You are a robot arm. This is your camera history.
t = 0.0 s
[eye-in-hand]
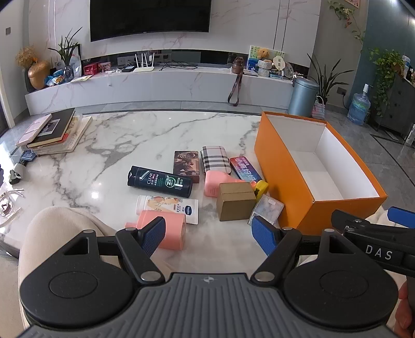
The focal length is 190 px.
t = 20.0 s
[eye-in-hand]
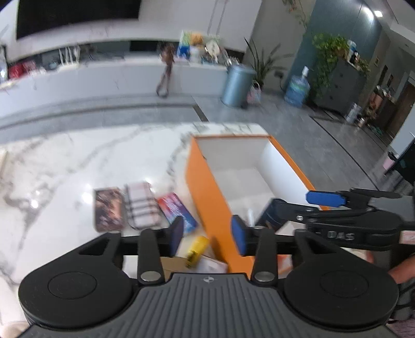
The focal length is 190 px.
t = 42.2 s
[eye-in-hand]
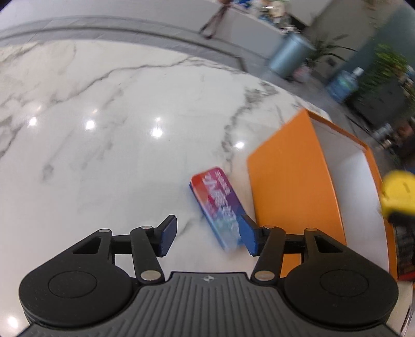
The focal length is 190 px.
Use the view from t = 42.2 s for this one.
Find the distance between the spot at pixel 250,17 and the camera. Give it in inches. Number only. 43
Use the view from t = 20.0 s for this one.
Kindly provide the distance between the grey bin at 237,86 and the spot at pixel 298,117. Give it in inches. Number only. 37
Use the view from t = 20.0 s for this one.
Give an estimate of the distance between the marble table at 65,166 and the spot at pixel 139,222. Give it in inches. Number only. 10
